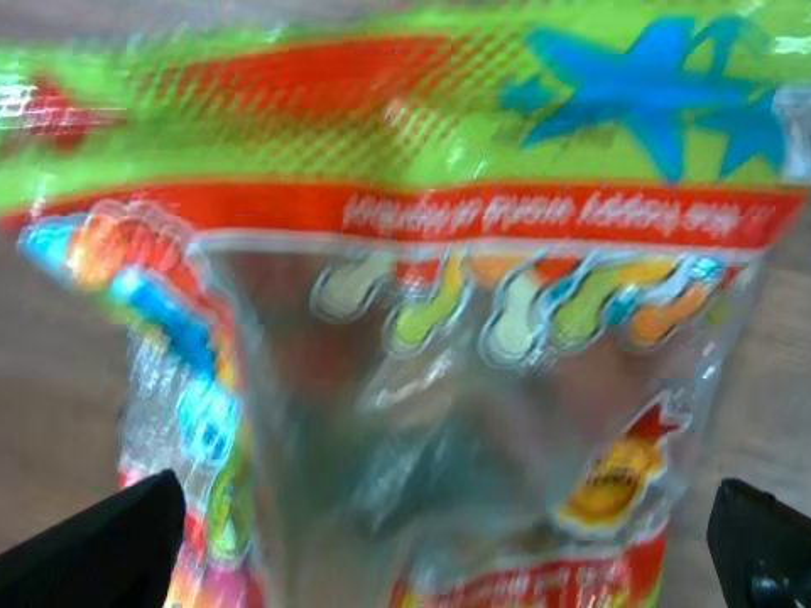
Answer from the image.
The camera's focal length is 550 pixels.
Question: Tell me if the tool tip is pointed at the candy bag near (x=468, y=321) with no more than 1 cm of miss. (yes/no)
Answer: No.

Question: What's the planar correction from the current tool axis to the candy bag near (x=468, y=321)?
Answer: Right 0.4 cm, then up 2.5 cm.

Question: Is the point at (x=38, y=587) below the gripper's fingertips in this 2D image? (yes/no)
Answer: Yes.

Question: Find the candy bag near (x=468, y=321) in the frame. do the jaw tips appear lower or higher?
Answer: Lower.

